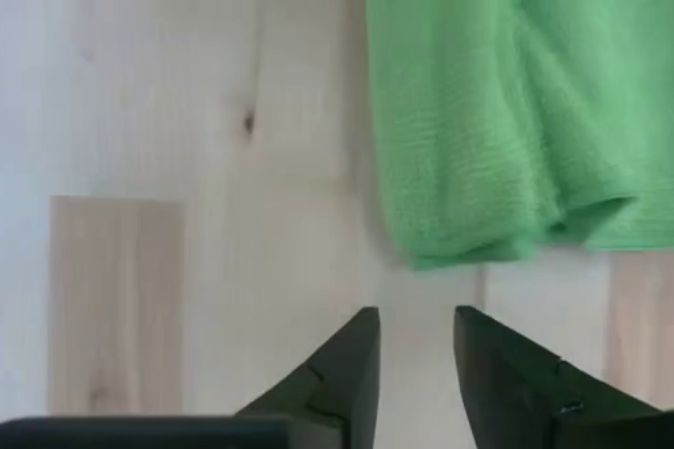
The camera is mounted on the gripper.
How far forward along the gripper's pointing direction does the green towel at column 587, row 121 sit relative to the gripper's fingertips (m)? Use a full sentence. Counting only the direction the gripper points, the green towel at column 587, row 121 is ahead of the jaw tips by 0.038 metres.
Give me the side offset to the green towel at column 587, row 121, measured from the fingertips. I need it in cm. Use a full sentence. Laterally, the green towel at column 587, row 121 lies away from the gripper tips by 5.2 centimetres right.
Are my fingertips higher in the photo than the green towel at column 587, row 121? No.
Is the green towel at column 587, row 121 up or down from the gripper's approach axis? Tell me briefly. Go up.
